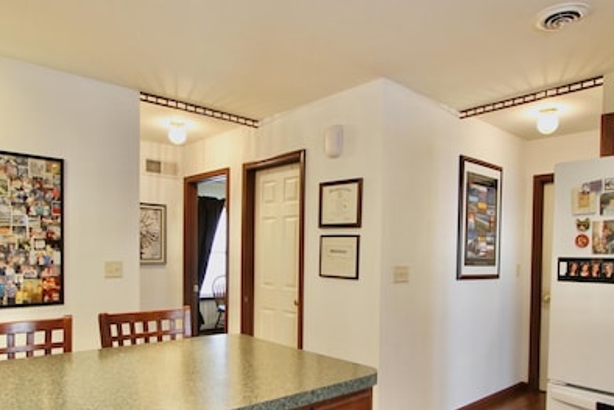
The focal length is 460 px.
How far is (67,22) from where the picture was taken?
2.40m

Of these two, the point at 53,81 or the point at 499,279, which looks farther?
the point at 499,279

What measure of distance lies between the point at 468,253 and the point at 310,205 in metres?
1.33

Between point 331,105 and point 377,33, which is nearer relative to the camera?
point 377,33

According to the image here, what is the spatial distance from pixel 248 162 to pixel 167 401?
301 cm

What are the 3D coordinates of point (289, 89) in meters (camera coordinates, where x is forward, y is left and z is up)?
(3.21, 0.11, 0.77)

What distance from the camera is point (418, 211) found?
317cm

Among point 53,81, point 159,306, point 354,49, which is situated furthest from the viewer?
point 159,306

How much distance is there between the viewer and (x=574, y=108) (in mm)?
3354

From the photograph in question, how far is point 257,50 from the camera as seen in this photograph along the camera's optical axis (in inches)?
104

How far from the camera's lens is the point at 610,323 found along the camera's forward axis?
1.98 meters

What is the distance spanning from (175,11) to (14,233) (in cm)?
163

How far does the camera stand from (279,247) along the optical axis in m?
3.78

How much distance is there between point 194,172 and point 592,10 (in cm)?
372

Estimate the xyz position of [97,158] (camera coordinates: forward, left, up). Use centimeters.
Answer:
(317, 136, 29)

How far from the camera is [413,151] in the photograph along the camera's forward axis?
3164 mm

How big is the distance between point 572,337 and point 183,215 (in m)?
3.87

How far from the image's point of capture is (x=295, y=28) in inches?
92.9

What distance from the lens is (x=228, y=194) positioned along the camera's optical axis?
428cm

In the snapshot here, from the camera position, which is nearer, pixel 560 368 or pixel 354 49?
pixel 560 368

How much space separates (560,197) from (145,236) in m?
3.95

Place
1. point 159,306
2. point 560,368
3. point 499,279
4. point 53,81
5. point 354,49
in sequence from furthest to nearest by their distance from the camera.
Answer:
1. point 159,306
2. point 499,279
3. point 53,81
4. point 354,49
5. point 560,368

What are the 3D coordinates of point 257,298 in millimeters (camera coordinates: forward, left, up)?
(3958, 416, -818)
